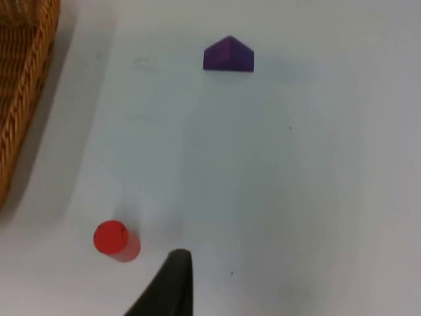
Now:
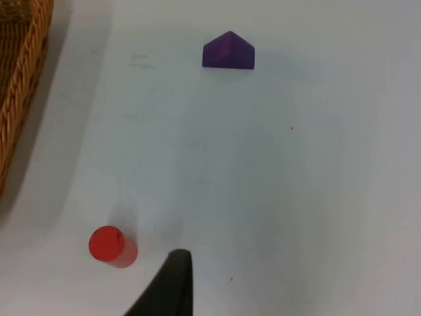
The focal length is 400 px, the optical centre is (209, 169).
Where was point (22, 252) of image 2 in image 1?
[28, 248]
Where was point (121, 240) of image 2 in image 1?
[125, 234]
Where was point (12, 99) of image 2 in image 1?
[19, 100]
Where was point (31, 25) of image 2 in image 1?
[39, 30]
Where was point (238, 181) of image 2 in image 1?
[238, 179]
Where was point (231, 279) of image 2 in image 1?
[231, 274]
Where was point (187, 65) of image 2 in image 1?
[188, 68]
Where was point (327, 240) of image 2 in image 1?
[324, 236]
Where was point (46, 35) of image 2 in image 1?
[52, 40]
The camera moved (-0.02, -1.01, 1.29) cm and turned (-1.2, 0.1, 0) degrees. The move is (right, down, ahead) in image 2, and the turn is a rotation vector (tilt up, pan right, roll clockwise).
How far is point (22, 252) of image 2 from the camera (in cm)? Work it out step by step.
Match in image 1: (28, 248)
Lens distortion: small
Corrected for the turn = (28, 248) rotated by (1.2, -0.1, 0) degrees = (28, 239)
Parallax in y = 239 - 252 = -13 px
Pixels from centre = 239 - 169 = 70 px
Depth = (focal length × move down - pixels from centre × move ahead) / parallax = (400 × (-1.01) - 70 × 1.29) / (-13) = (-404 - 90.3) / (-13) = -494.3 / (-13) = 38.0 cm
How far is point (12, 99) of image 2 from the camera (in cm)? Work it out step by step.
Match in image 1: (19, 100)
Lens distortion: small
Corrected for the turn = (19, 100) rotated by (1.2, -0.1, 0) degrees = (17, 91)
Parallax in y = 91 - 99 = -8 px, too small to triangulate
Estimated depth ≈ 36.5 cm
